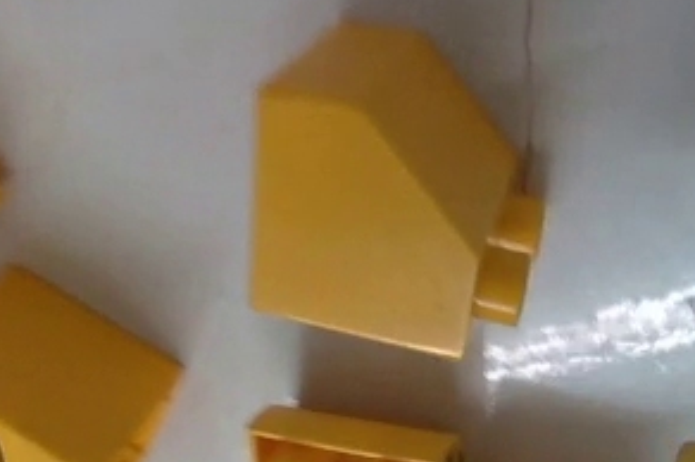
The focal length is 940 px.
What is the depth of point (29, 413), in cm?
15.0
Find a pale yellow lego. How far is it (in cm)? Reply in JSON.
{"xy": [396, 229], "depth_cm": 11.1}
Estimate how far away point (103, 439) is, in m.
0.15
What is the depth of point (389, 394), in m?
0.16
